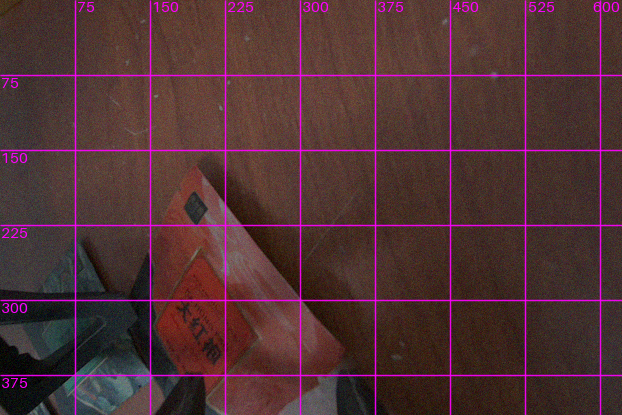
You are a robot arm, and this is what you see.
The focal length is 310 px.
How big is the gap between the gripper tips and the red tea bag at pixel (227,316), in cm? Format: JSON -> {"value_cm": 2.8}
